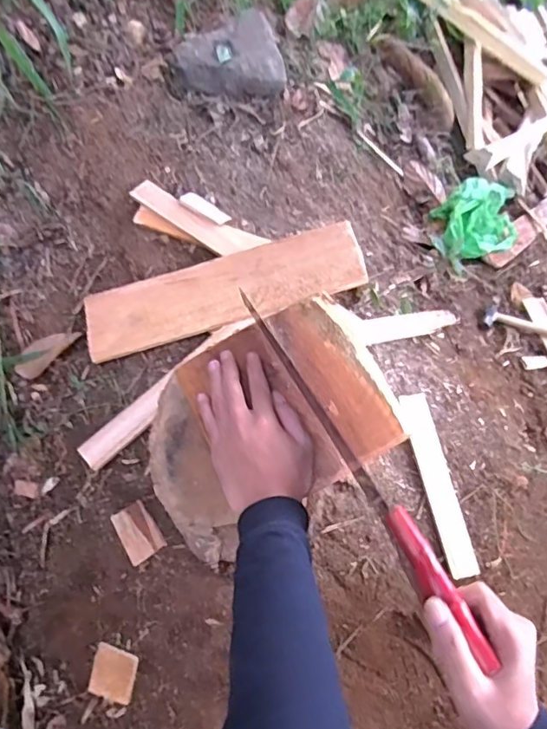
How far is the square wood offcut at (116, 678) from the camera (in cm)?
66.3
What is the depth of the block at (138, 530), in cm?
68.0
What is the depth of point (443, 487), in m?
0.699
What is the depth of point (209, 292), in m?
0.749
